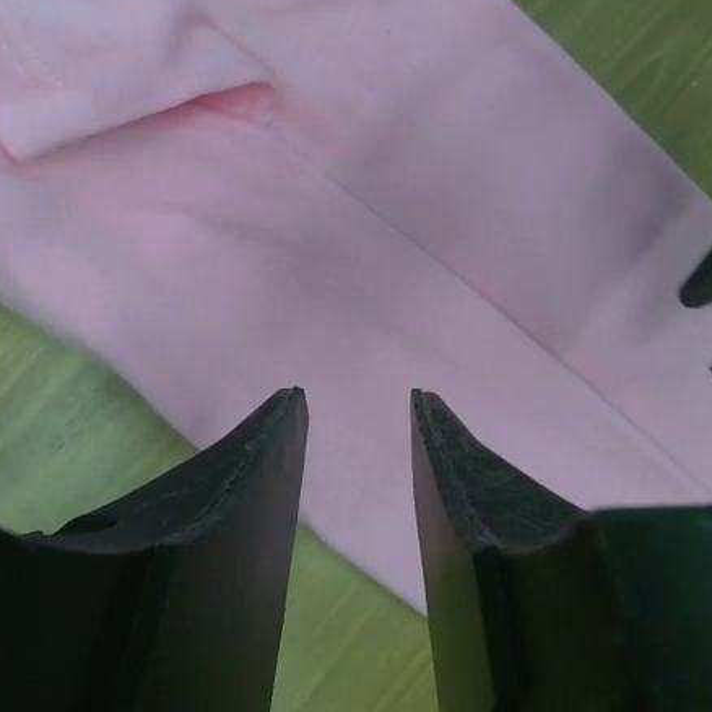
> my fingertips and the shirt at [395, 178], less than 0.06 m apart?
no
